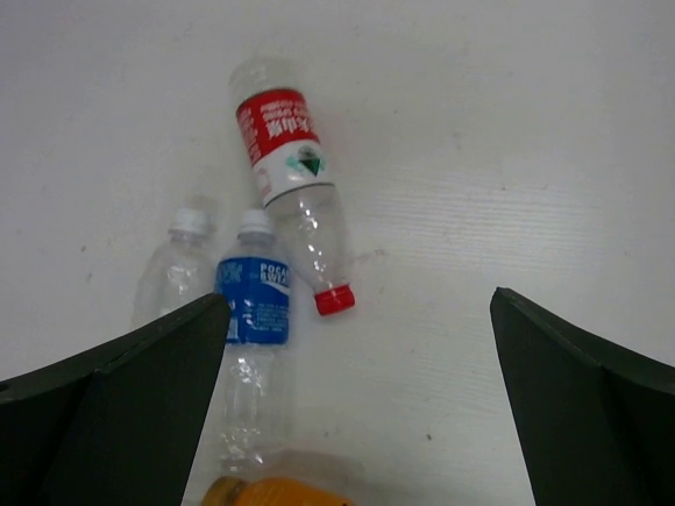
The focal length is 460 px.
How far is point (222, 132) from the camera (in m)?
0.444
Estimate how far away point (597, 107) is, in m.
0.425
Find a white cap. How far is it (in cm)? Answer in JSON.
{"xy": [190, 220], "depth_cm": 39.2}
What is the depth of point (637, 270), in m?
0.403
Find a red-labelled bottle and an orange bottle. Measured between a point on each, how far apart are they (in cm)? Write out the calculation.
Red-labelled bottle: pixel (275, 122), depth ≈ 37.4 cm
Orange bottle: pixel (275, 497), depth ≈ 34.6 cm
Gap in the image plane ≈ 29.1 cm
Depth gap = 37.4 − 34.6 = 2.8 cm
Total distance = √(gap in the image plane² + depth gap²) = √(29.1² + 2.8²) = 29.2 cm
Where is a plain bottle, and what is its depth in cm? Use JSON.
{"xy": [179, 270], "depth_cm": 41.7}
